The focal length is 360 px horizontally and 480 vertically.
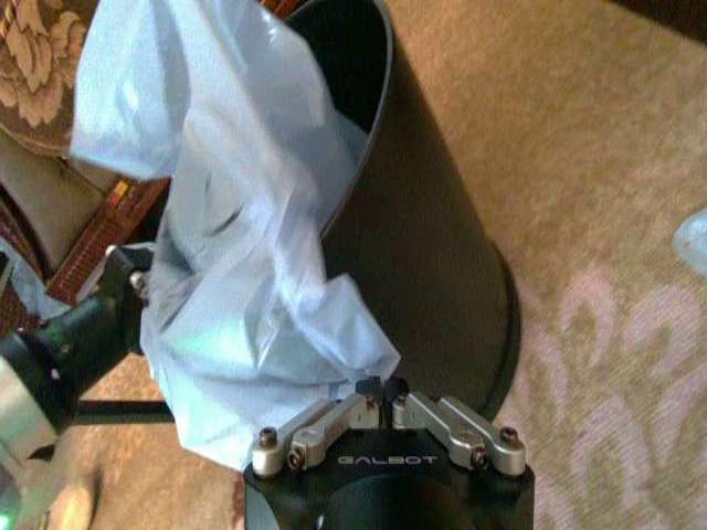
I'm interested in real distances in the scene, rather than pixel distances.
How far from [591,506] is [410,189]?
0.24 m

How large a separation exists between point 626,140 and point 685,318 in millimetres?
149

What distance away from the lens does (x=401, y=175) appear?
194 millimetres

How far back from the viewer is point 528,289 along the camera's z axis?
0.36 m

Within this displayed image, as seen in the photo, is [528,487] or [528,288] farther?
[528,288]

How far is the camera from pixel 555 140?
0.41 metres

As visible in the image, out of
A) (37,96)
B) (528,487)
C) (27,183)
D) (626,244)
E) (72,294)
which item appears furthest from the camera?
(72,294)

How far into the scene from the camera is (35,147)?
0.69 m

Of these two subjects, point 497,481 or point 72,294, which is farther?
point 72,294

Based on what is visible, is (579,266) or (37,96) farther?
(37,96)

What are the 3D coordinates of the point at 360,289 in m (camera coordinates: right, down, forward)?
(0.002, 0.007, 0.198)

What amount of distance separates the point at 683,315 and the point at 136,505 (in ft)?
2.64

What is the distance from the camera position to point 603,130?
377 millimetres

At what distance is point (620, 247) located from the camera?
327mm

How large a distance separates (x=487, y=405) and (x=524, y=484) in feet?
0.76

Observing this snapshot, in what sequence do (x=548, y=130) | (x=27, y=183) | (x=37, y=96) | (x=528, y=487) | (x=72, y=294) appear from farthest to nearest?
(x=72, y=294) > (x=27, y=183) > (x=37, y=96) > (x=548, y=130) > (x=528, y=487)

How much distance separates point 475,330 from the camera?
28.9cm

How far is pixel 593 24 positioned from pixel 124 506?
36.92 inches

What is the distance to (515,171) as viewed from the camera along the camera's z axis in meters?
0.42

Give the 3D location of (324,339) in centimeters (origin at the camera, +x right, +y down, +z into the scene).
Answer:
(-1.6, 2.5, 17.8)

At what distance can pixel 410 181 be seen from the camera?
7.88 inches

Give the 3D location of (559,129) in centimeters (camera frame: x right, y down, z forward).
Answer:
(23.1, -12.2, 40.8)

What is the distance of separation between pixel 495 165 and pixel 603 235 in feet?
0.47
